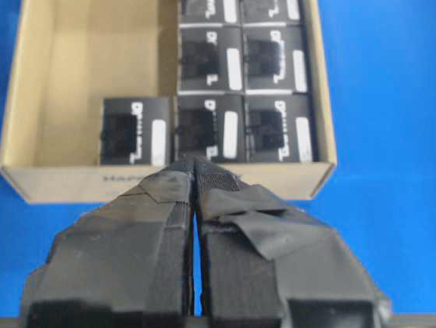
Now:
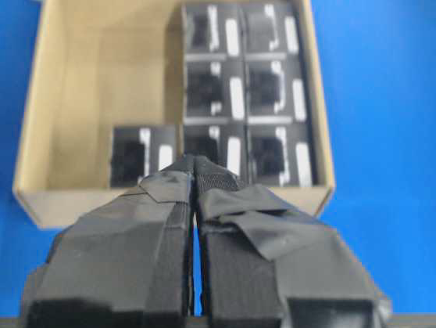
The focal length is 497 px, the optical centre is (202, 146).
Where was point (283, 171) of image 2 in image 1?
[282, 146]
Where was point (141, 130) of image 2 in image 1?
[133, 103]
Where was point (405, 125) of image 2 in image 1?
[408, 98]
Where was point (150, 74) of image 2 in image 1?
[142, 43]
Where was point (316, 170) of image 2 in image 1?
[317, 145]
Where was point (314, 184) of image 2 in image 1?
[315, 159]
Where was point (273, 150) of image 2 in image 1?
[272, 124]
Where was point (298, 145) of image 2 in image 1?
[299, 119]
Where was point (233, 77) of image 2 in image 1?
[230, 46]
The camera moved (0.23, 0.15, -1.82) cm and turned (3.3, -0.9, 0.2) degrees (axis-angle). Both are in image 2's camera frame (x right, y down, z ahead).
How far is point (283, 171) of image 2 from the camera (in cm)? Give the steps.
In image 1: (282, 146)
Lens distortion: small
Without the rotation = (282, 146) rotated by (-3.3, 0.9, -0.2) degrees = (290, 174)
Disparity in x = 290 - 283 = 7 px, too small to triangulate
Depth by eye ~ 37.3 cm
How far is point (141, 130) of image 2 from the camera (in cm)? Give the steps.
In image 1: (133, 103)
Lens distortion: small
Without the rotation = (133, 103) rotated by (-3.3, 0.9, -0.2) degrees = (141, 132)
Disparity in y = 132 - 130 = 2 px, too small to triangulate
Depth by eye ~ 37.5 cm
